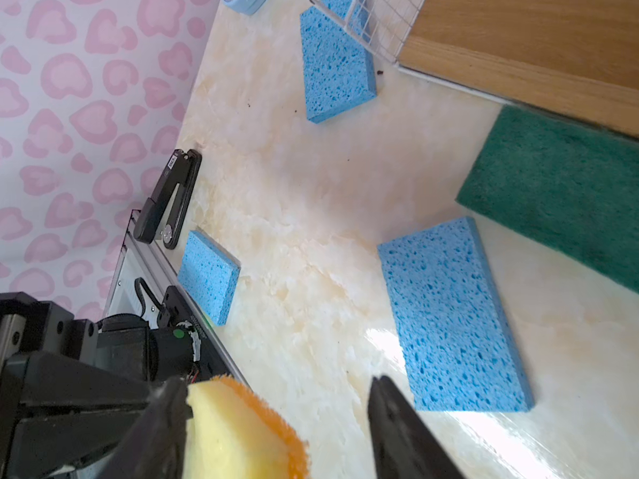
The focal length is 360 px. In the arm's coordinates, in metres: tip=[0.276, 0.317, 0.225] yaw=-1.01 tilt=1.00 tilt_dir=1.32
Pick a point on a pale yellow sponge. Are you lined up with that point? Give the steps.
Pale yellow sponge: pixel (244, 472)
Going straight down, the gripper lands at: (514, 321)
Gap right in the image ≈ -0.012 m
Gap up in the image ≈ -0.022 m
Image right, in the arm's axes = (cos(yaw), sin(yaw)) = (cos(-1.01), sin(-1.01)) = (0.532, -0.847)
Image up, in the arm's axes = (-sin(yaw), cos(yaw)) = (0.847, 0.532)
Move = gap right * image right + gap up * image up = -0.012 * (0.532, -0.847) + (-0.022) * (0.847, 0.532) = (-0.025, -0.002) m
Target = tip + move = (0.276, 0.317) + (-0.025, -0.002) = (0.251, 0.315) m
Length of the move = sqrt((-0.025)^2 + (-0.002)^2) = 0.025 m
Lined up (within 0.02 m)? 0.025 >= 0.02, so no
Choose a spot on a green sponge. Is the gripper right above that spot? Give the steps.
Green sponge: pixel (629, 205)
Going straight down, the gripper lands at: (514, 321)
Gap right in the image ≈ 0.065 m
Gap up in the image ≈ 0.064 m
Image right, in the arm's axes = (cos(yaw), sin(yaw)) = (cos(-1.01), sin(-1.01)) = (0.532, -0.847)
Image up, in the arm's axes = (-sin(yaw), cos(yaw)) = (0.847, 0.532)
Move = gap right * image right + gap up * image up = 0.065 * (0.532, -0.847) + 0.064 * (0.847, 0.532) = (0.089, -0.021) m
Target = tip + move = (0.276, 0.317) + (0.089, -0.021) = (0.365, 0.296) m
Length of the move = sqrt(0.089^2 + (-0.021)^2) = 0.091 m
Lined up (within 0.02 m)? 0.091 >= 0.02, so no
